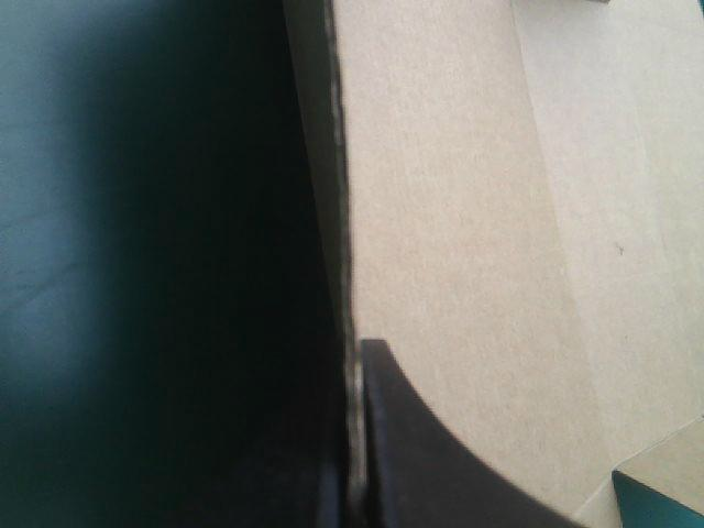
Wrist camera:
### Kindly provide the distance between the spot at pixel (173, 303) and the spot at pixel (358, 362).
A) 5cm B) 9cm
B

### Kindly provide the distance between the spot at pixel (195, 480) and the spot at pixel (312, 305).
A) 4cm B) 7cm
B

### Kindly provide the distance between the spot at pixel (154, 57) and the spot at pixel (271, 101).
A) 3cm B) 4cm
B

